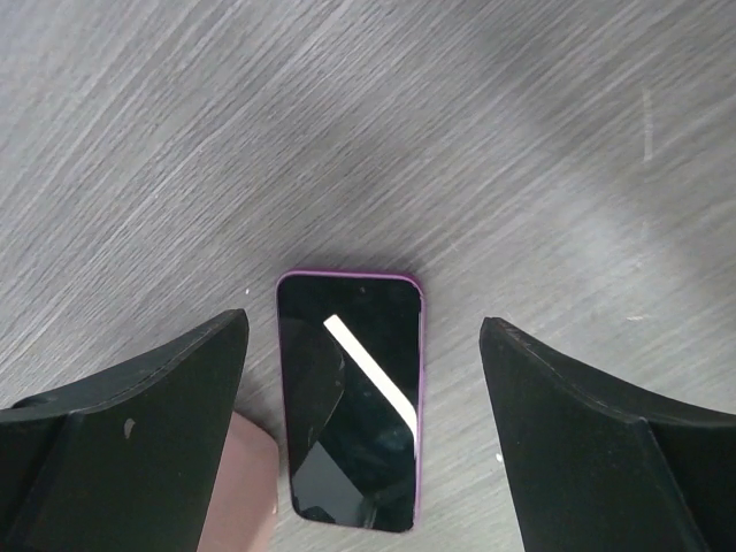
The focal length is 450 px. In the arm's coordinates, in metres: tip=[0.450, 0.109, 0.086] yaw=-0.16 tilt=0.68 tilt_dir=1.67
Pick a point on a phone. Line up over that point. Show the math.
Phone: pixel (351, 328)
Going straight down, the gripper lands at: (389, 288)
Gap right in the picture ≈ -0.018 m
Gap up in the picture ≈ -0.021 m
Picture right, in the arm's axes = (cos(yaw), sin(yaw)) = (cos(-0.16), sin(-0.16)) = (0.987, -0.159)
Picture up, in the arm's axes = (-sin(yaw), cos(yaw)) = (0.159, 0.987)
Move = gap right · picture right + gap up · picture up = -0.018 · (0.987, -0.159) + (-0.021) · (0.159, 0.987) = (-0.021, -0.018) m
Goal = tip + move = (0.450, 0.109) + (-0.021, -0.018) = (0.429, 0.091) m
Length of the move = √((-0.021)² + (-0.018)²) = 0.028 m
Lined up to begin with (within 0.02 m)? 0.028 ≥ 0.02, so no
